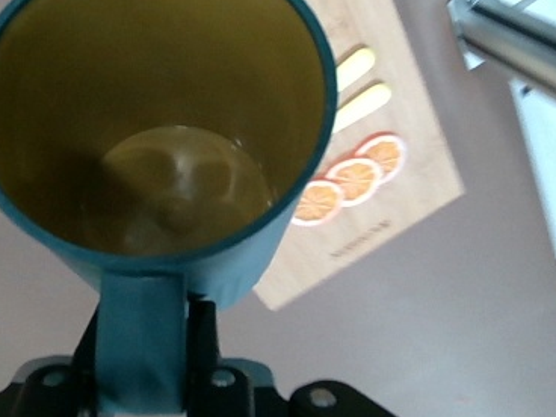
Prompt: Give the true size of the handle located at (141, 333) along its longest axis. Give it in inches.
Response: 1.1 inches

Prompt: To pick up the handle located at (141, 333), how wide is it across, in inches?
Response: 0.7 inches

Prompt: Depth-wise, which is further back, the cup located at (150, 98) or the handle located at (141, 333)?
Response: The cup

